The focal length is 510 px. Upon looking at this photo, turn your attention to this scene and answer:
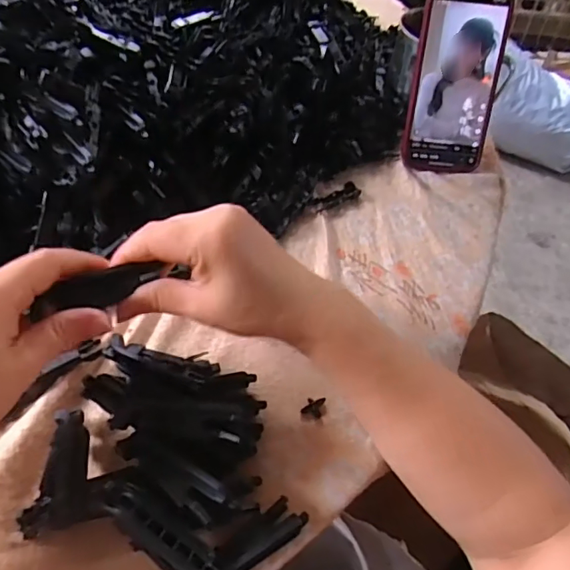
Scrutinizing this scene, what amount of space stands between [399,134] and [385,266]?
0.16 m

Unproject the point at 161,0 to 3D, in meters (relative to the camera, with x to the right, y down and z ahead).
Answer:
(-0.110, -0.253, 0.444)

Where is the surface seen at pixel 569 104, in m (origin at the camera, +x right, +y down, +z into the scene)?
(0.688, -0.437, 1.225)

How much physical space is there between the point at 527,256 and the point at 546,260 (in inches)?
1.77

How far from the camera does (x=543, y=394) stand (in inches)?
22.93

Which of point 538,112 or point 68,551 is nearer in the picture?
point 68,551

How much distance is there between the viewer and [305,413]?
1.110 ft

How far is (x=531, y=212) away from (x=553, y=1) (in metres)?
0.66

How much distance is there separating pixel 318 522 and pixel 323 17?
1.480 ft

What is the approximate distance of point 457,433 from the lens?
301 millimetres

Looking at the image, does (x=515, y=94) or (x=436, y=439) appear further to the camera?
(x=515, y=94)

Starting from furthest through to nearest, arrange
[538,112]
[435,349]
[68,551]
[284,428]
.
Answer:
1. [538,112]
2. [435,349]
3. [284,428]
4. [68,551]

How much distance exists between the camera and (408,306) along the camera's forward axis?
395mm

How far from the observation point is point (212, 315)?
27.7 cm

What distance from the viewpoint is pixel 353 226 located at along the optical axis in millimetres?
436

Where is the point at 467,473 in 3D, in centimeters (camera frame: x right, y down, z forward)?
(10.4, 10.8, 29.3)

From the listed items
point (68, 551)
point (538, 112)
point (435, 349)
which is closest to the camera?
point (68, 551)

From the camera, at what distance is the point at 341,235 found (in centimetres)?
42.8

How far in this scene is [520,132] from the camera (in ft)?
4.24

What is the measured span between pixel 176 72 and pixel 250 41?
82 millimetres

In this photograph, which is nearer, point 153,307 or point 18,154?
point 153,307

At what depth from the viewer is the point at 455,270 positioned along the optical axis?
1.359 ft

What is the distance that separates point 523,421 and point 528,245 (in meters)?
0.88
